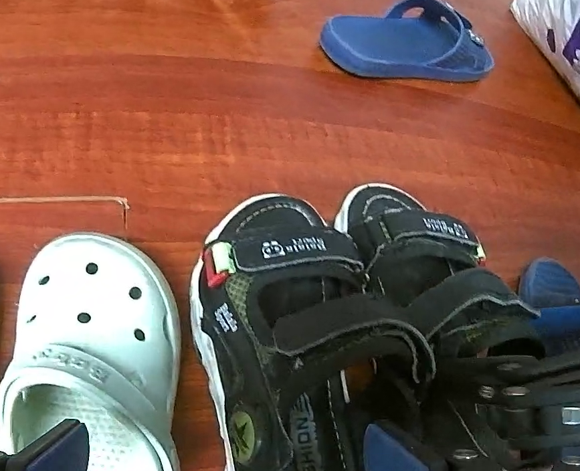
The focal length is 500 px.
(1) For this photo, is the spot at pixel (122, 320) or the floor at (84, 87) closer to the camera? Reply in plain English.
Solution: The spot at pixel (122, 320) is the nearer one.
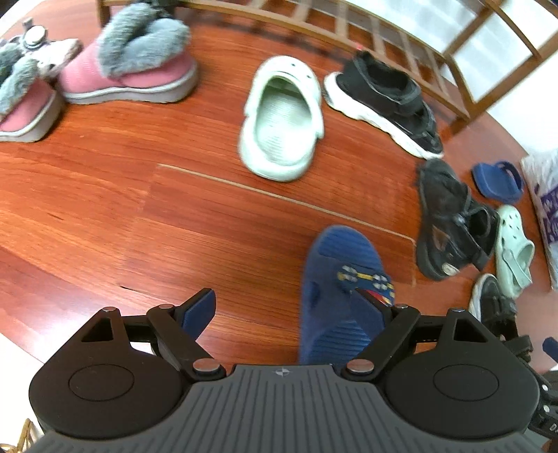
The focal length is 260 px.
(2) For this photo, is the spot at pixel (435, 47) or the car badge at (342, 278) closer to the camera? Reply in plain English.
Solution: The car badge at (342, 278) is the nearer one.
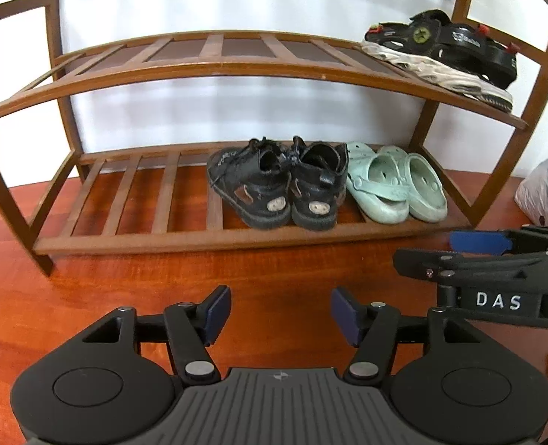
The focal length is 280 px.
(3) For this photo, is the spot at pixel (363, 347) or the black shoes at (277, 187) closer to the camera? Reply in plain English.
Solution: The spot at pixel (363, 347) is the nearer one.
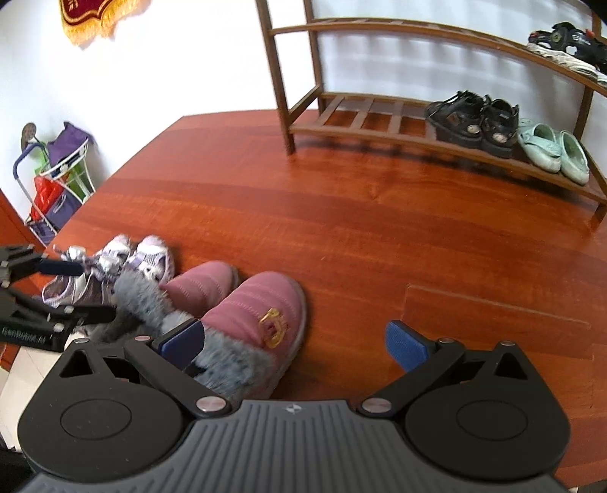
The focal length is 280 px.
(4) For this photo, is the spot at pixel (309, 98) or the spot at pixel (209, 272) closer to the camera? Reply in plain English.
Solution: The spot at pixel (209, 272) is the nearer one.
